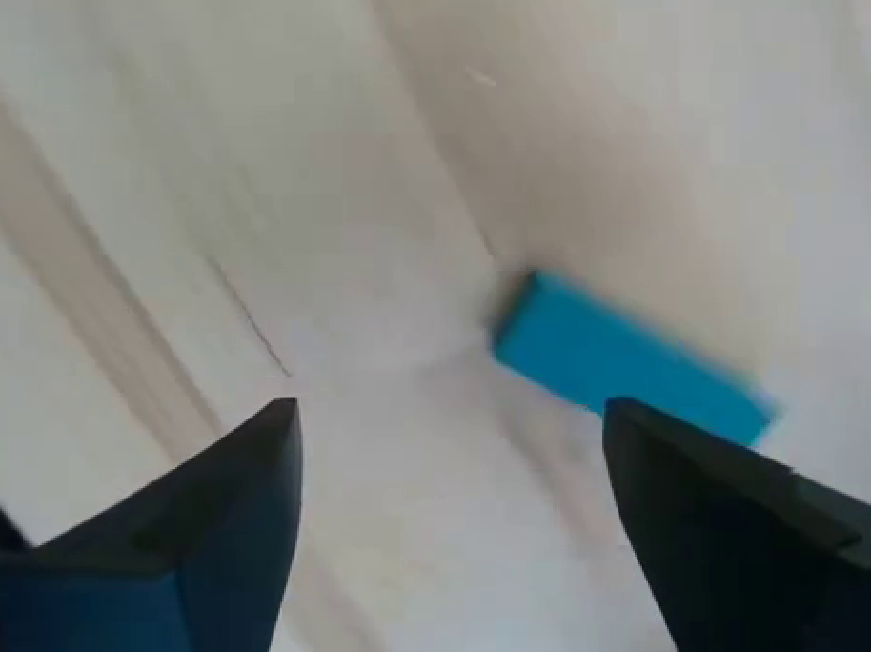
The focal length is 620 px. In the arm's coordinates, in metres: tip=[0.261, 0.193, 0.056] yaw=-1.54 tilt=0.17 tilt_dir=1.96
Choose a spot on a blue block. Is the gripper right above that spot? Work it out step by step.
Blue block: pixel (576, 346)
Where the gripper would land: (479, 303)
Gap right in the picture: about 0.026 m
Gap up in the picture: about -0.009 m
Picture right, in the arm's axes = (cos(yaw), sin(yaw)) = (cos(-1.54), sin(-1.54)) = (0.031, -1.000)
Picture up, in the arm's axes = (-sin(yaw), cos(yaw)) = (1.000, 0.031)
Move = gap right * picture right + gap up * picture up = 0.026 * (0.031, -1.000) + (-0.009) * (1.000, 0.031) = (-0.008, -0.026) m
New position = tip + move = (0.261, 0.193) + (-0.008, -0.026) = (0.253, 0.167) m
Length of the move = sqrt((-0.008)^2 + (-0.026)^2) = 0.027 m
Lined up (within 0.02 m)? 0.027 >= 0.02, so no
